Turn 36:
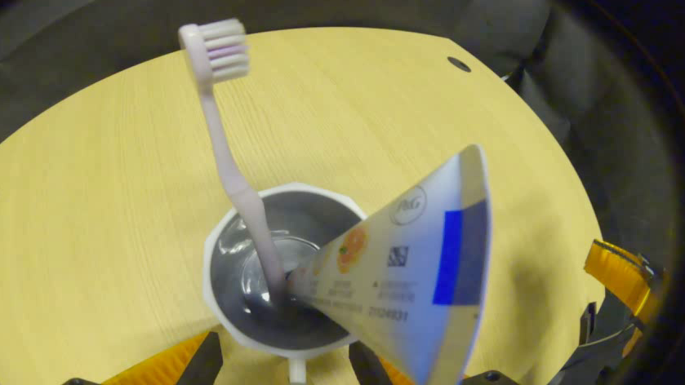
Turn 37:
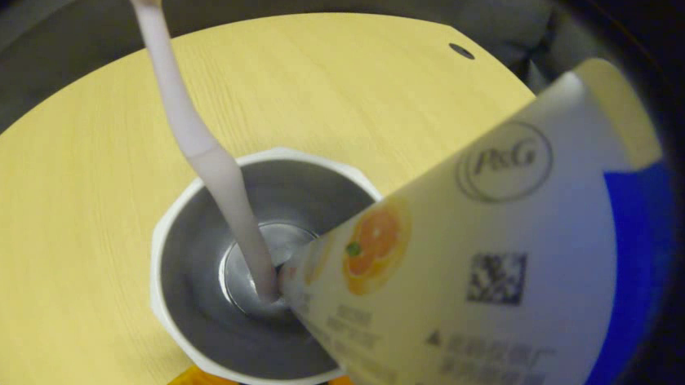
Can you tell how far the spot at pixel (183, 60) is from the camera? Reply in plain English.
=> The camera sees the spot at pixel (183, 60) at a depth of 11.3 inches.
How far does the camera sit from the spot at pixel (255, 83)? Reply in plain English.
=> The distance from the camera to the spot at pixel (255, 83) comes out to 11.4 inches.
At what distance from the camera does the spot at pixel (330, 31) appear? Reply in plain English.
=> Judging by eye, the spot at pixel (330, 31) is 15.3 inches from the camera.
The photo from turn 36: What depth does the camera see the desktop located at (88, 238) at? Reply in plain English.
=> The camera is separated from the desktop located at (88, 238) by 5.8 inches.
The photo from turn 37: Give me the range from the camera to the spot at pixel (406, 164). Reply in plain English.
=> The spot at pixel (406, 164) sits 11.5 inches from the camera.
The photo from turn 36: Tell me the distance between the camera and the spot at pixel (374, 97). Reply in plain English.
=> The image puts the spot at pixel (374, 97) at a depth of 12.3 inches.
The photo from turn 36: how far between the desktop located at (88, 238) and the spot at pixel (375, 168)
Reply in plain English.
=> The distance separating the desktop located at (88, 238) and the spot at pixel (375, 168) is roughly 11.5 inches.
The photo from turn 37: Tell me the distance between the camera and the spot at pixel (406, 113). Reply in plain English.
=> The spot at pixel (406, 113) is at a depth of 12.9 inches.
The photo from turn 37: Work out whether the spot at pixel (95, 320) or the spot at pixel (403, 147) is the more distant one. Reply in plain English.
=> Seen from the camera, of the spot at pixel (95, 320) and the spot at pixel (403, 147) the further one is the spot at pixel (403, 147).
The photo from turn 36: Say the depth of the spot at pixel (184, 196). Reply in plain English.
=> The distance between the lens and the spot at pixel (184, 196) is 7.6 inches.
